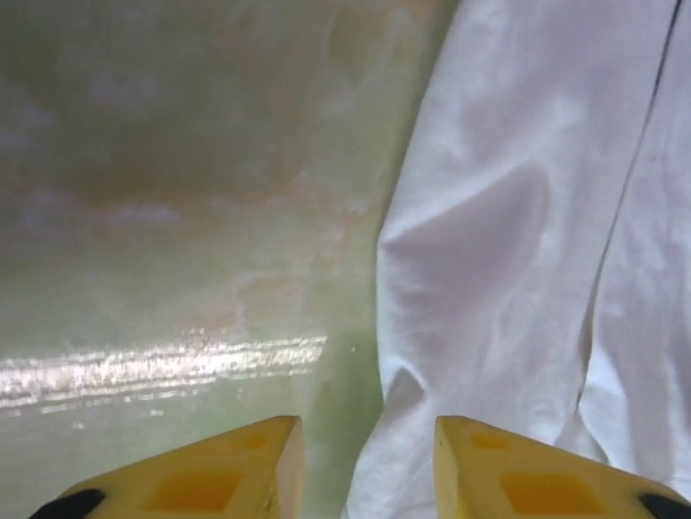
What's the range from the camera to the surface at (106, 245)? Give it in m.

0.130 meters

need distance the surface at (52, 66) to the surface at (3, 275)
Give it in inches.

2.0 inches

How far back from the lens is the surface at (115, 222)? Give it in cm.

13.0 centimeters

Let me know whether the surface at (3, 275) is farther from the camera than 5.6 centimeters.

yep

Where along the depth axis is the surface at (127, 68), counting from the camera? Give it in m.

0.122 meters

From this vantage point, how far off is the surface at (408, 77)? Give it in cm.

15.5 centimeters

